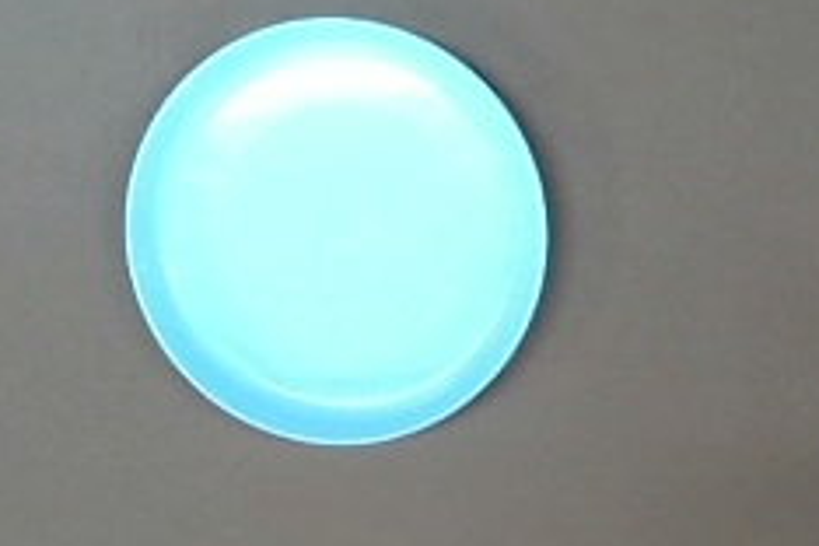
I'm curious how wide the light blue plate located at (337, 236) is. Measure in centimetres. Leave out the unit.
18.4

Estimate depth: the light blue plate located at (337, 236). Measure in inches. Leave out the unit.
23.6

